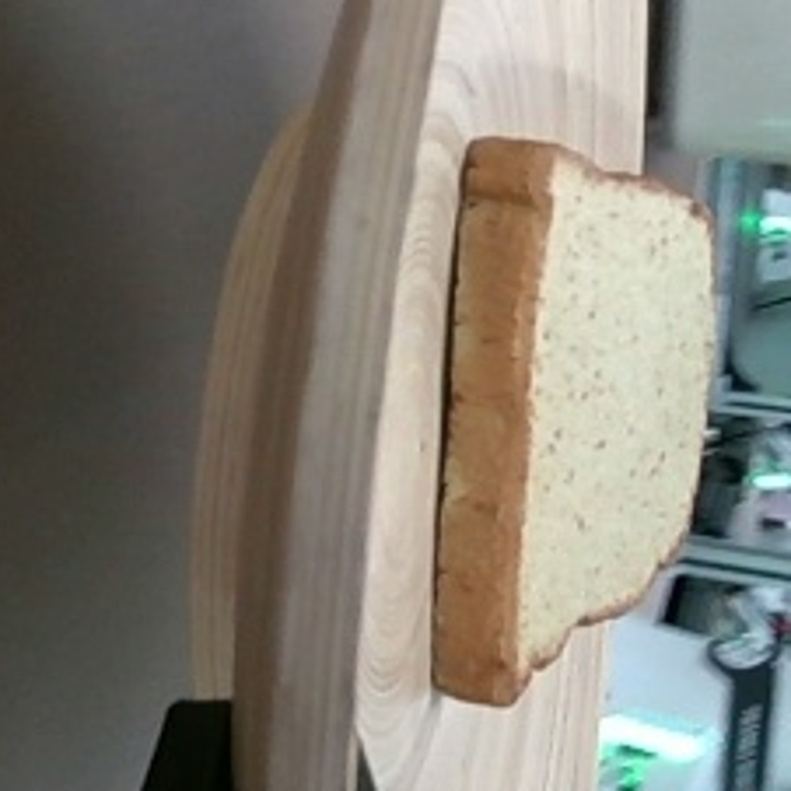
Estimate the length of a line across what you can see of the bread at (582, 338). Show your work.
Actual span ≈ 7.4 cm
Edges: (563, 647), (593, 165)
Apparent span = √((593 − 563)² + (647 − 165)²) = 483 px
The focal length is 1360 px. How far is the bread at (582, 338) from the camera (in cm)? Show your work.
Depth = focal length × actual span ÷ apparent span = 1360 × 7.4 ÷ 483 = 20.8 cm
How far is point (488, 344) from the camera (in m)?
0.183
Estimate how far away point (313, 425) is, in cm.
10.9
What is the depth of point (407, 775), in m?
0.199
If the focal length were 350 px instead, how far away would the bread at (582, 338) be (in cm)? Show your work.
Depth = focal length × actual span ÷ apparent span = 350 × 7.4 ÷ 483 = 5.4 cm
